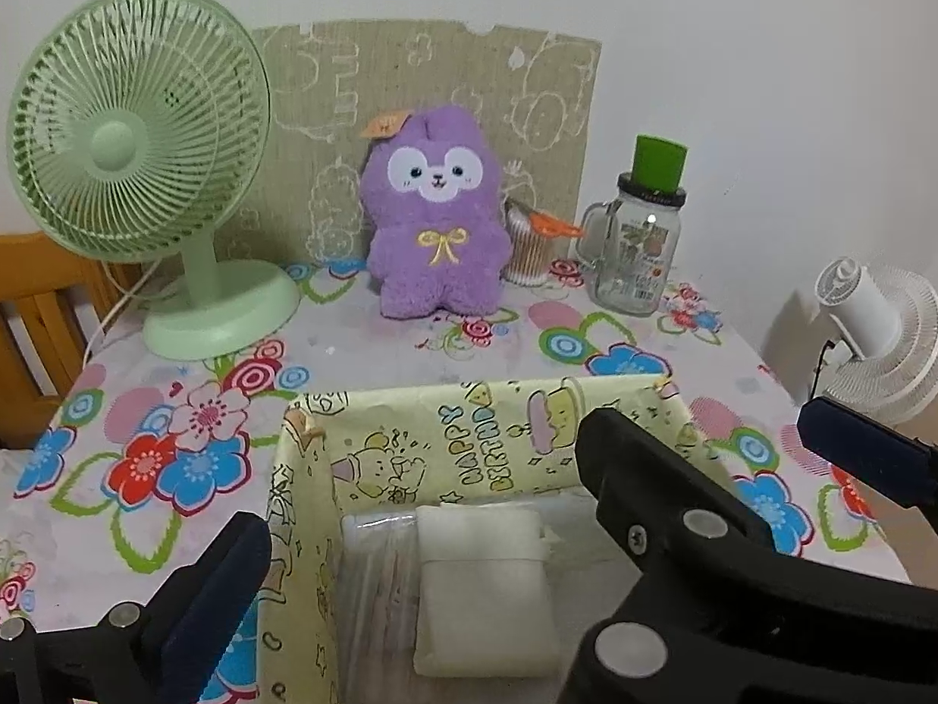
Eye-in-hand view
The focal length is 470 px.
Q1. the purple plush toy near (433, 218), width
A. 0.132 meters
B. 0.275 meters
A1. A

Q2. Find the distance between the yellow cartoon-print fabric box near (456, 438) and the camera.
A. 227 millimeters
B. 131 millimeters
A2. A

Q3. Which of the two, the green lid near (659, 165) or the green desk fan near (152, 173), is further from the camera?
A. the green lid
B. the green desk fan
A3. A

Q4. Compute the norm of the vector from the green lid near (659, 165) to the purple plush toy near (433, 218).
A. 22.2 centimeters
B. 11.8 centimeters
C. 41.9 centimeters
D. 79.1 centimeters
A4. A

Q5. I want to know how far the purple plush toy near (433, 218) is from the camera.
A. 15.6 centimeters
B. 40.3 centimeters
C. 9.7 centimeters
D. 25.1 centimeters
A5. B

